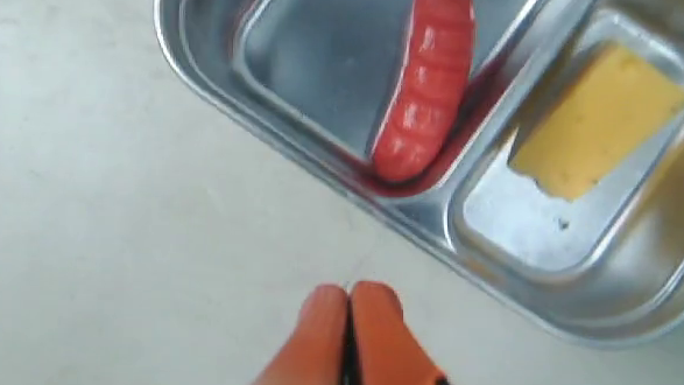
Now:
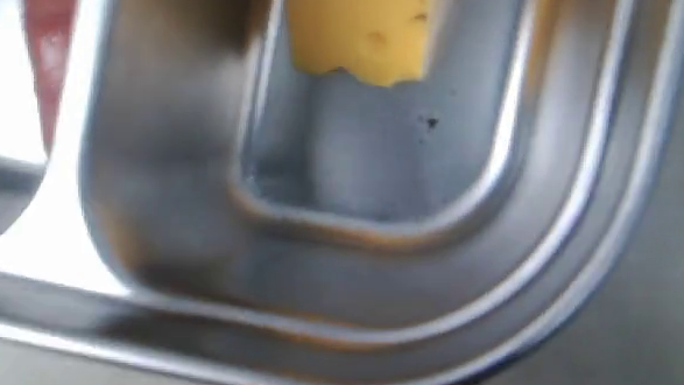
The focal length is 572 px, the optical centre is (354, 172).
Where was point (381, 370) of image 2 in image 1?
on the gripper
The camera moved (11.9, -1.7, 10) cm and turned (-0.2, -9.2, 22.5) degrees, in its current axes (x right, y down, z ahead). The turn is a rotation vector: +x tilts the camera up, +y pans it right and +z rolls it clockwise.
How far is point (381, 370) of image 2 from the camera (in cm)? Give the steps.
Match in image 1: it moves with the camera, so can't triangulate
Estimated depth ≈ 8.3 cm
